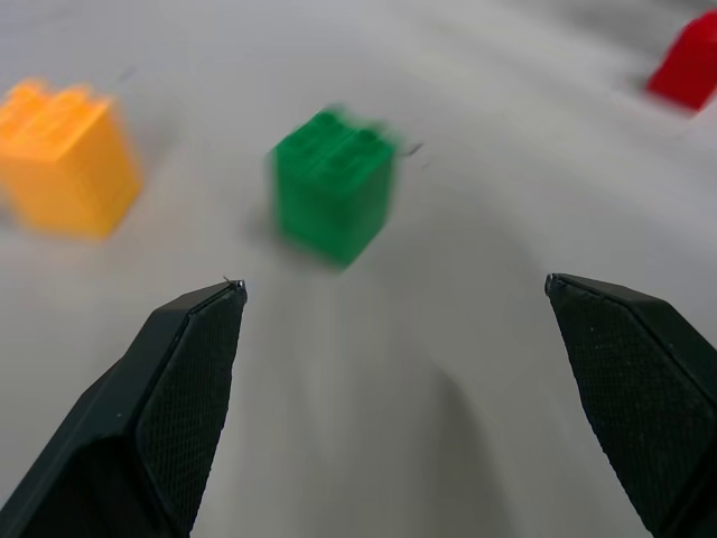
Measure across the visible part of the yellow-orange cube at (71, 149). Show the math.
True span ≈ 5.1 cm
Edges: (71, 87), (71, 233)
Span in pixels = 233 - 87 = 146 px
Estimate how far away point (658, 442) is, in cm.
6.5
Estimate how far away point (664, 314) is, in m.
0.071
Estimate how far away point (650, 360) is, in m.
0.067
